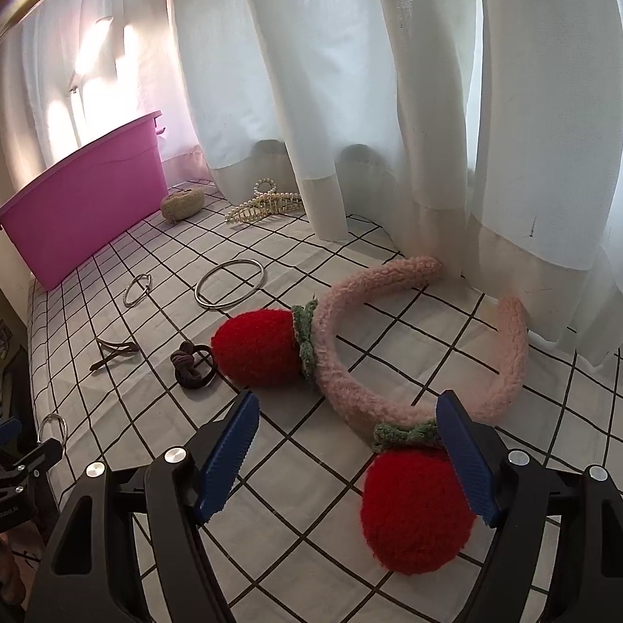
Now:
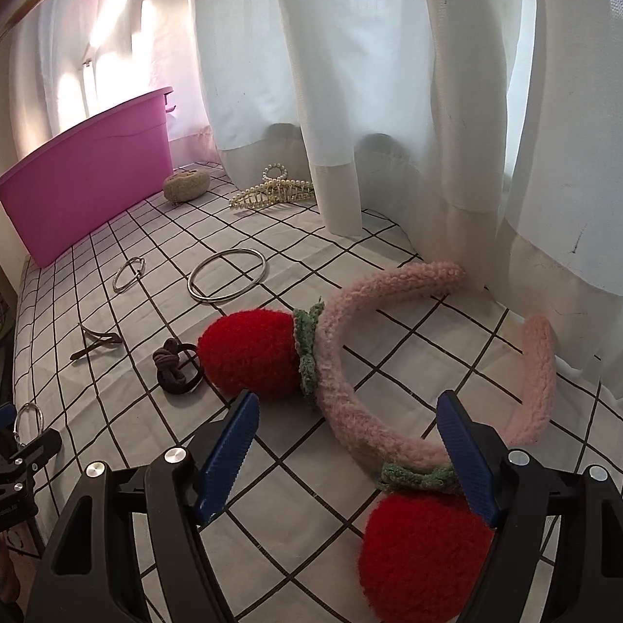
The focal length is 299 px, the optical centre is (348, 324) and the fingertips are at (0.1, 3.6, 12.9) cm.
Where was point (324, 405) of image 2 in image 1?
[322, 382]
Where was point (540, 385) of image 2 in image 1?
[511, 355]
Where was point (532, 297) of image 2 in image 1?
[502, 280]
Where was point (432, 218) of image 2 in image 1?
[407, 219]
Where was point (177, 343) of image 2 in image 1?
[191, 345]
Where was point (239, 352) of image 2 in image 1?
[248, 345]
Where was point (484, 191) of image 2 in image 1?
[449, 191]
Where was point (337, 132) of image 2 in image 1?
[317, 147]
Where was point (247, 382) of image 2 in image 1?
[257, 370]
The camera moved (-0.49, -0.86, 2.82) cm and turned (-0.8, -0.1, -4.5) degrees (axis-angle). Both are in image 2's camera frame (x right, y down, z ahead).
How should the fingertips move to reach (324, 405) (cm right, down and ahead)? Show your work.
Same point in image 1: (322, 382)
Lens distortion: small
With the camera's turn undone = (322, 382) rotated by (0.8, 0.1, 4.5) degrees = (318, 375)
Disparity in y = 375 - 405 = -30 px
Pixels from centre = 375 - 324 = 51 px
Depth = (focal length × move down - pixels from centre × move ahead) / disparity = (299 × (-0.86) - 51 × 2.82) / (-30) = (-257.14 - 143.82) / (-30) = -400.96 / (-30) = 13.4 cm
Right of the camera = (x - centre x) × depth / focal length = (324 - 348) × 13.4 / 299 = -1.1 cm
Down from the camera = (y - centre y) × depth / focal length = (405 - 324) × 13.4 / 299 = 3.6 cm
Offset = (right, down, depth) - fingertips = (-1.1, 3.6, 13.4) - (0.1, 3.6, 12.9) = (-1.2, 0.0, 0.5) cm
Between the fingers? yes
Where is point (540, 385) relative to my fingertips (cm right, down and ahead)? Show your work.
Same point in image 1: (511, 355)
Lens distortion: too large to triangulate
Estimated depth ≈ 13.5 cm
Right of the camera ≈ 10.4 cm
Down from the camera ≈ 3.3 cm
Offset = (right, down, depth) - fingertips = (10.4, 3.3, 13.5) - (0.1, 3.6, 12.9) = (10.3, -0.3, 0.6) cm
Between the fingers? no
